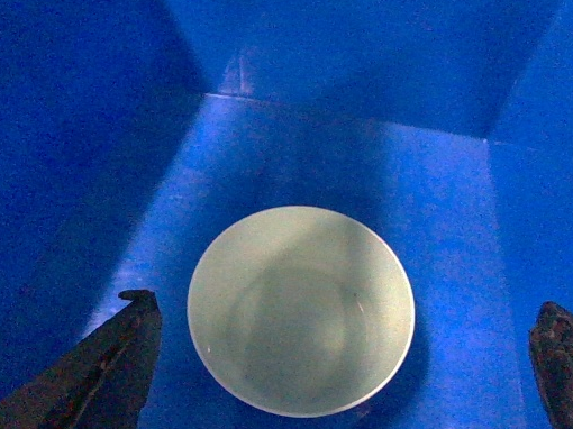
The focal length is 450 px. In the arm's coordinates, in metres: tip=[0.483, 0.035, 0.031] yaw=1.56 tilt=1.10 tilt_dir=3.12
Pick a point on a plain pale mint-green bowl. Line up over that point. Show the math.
Plain pale mint-green bowl: pixel (300, 311)
Going straight down, the gripper lands at: (319, 404)
Offset right in the image ≈ -0.010 m
Offset up in the image ≈ 0.062 m
Image right, in the arm's axes = (cos(yaw), sin(yaw)) = (cos(1.56), sin(1.56)) = (0.011, 1.000)
Image up, in the arm's axes = (-sin(yaw), cos(yaw)) = (-1.000, 0.011)
Move = offset right * image right + offset up * image up = -0.010 * (0.011, 1.000) + 0.062 * (-1.000, 0.011) = (-0.062, -0.009) m
Goal = tip + move = (0.483, 0.035) + (-0.062, -0.009) = (0.421, 0.026) m
Distance to move = sqrt((-0.062)^2 + (-0.009)^2) = 0.063 m
Lined up already (within 0.02 m)? 0.063 >= 0.02, so no
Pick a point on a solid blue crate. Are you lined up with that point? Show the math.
Solid blue crate: pixel (332, 32)
Going straight down, the gripper lands at: (319, 404)
Offset right in the image ≈ 0.008 m
Offset up in the image ≈ 0.270 m
Image right, in the arm's axes = (cos(yaw), sin(yaw)) = (cos(1.56), sin(1.56)) = (0.011, 1.000)
Image up, in the arm's axes = (-sin(yaw), cos(yaw)) = (-1.000, 0.011)
Move = offset right * image right + offset up * image up = 0.008 * (0.011, 1.000) + 0.270 * (-1.000, 0.011) = (-0.270, 0.011) m
Goal = tip + move = (0.483, 0.035) + (-0.270, 0.011) = (0.213, 0.046) m
Distance to move = sqrt((-0.270)^2 + 0.011^2) = 0.270 m
Lined up (within 0.02 m)? 0.270 >= 0.02, so no
